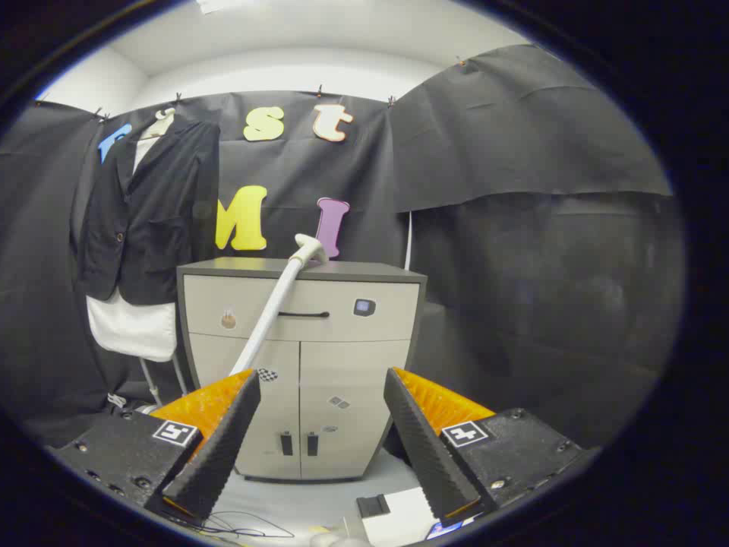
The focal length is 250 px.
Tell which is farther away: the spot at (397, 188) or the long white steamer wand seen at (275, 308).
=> the spot at (397, 188)
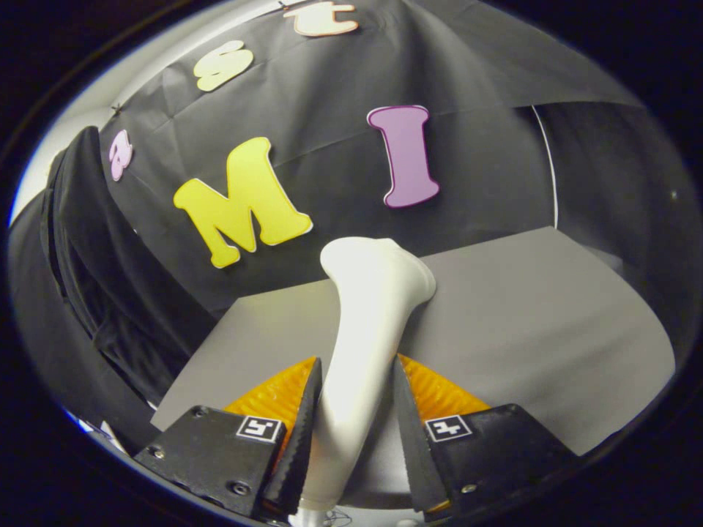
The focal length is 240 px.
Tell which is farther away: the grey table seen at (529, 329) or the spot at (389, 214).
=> the spot at (389, 214)
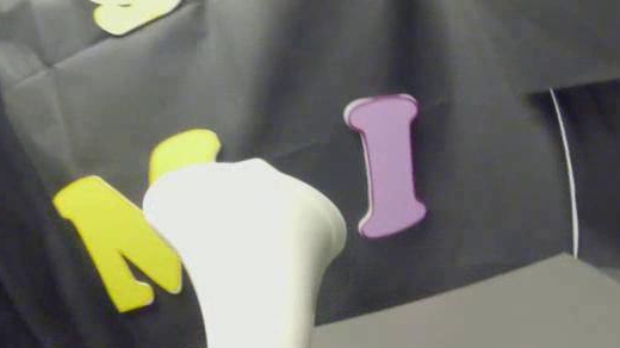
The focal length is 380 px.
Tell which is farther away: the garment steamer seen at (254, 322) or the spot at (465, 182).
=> the spot at (465, 182)
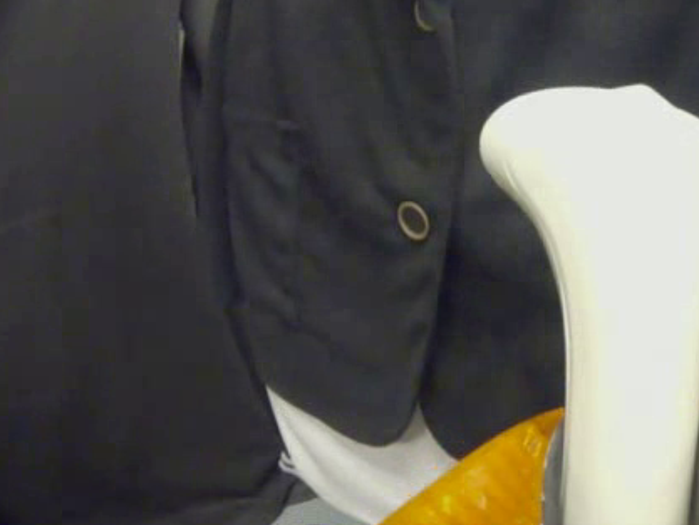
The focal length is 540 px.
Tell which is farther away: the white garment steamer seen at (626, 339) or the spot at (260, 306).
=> the spot at (260, 306)
